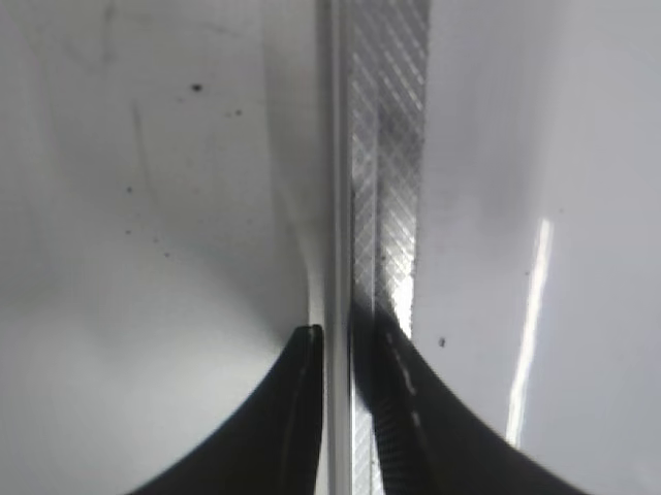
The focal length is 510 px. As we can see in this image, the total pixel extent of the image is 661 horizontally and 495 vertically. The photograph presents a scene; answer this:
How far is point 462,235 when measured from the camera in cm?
11.9

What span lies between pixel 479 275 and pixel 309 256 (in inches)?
1.67

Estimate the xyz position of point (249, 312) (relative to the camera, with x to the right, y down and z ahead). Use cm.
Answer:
(-1.9, 2.0, 12.1)

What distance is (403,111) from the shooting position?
0.104 metres

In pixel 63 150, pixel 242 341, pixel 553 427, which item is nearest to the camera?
pixel 63 150

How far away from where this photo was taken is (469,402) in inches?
5.60

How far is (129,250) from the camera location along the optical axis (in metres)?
0.110

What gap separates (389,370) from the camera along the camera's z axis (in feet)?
0.310

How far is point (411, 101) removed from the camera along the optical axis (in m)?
0.104

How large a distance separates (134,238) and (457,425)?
7.4 cm

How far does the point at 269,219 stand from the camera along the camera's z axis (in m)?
0.113

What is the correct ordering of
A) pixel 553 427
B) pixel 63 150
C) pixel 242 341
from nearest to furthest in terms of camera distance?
pixel 63 150, pixel 242 341, pixel 553 427

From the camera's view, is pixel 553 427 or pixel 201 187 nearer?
pixel 201 187

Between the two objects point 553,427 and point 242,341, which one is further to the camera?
point 553,427

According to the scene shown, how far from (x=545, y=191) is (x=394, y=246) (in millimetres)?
38

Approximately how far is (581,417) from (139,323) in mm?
128

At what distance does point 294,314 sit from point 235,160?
4.0 centimetres

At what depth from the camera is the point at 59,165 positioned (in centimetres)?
10.1

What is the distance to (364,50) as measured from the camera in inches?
3.82

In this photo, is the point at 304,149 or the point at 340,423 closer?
the point at 304,149

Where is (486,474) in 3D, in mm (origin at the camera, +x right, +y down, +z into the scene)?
(20, 31, 65)

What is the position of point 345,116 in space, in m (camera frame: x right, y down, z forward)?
(0.003, -0.023, 0.102)

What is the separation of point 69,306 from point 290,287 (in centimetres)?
4.8
